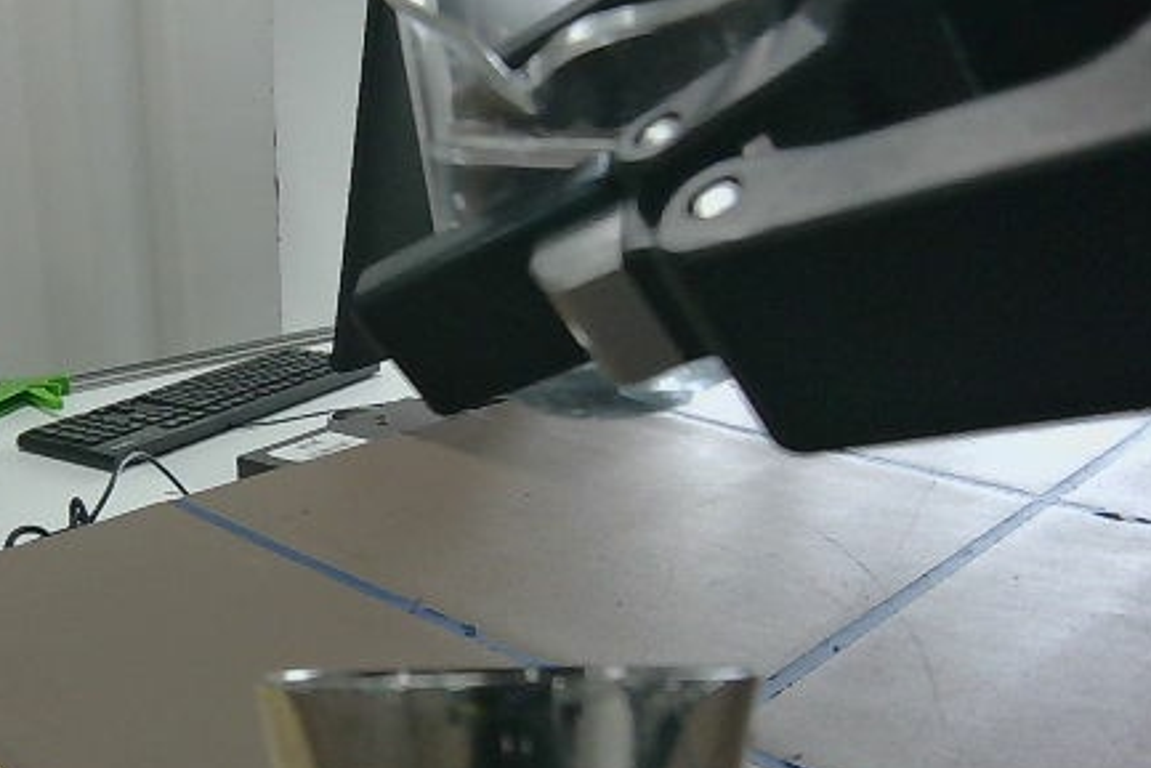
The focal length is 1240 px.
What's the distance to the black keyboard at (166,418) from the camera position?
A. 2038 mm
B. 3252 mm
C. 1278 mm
C
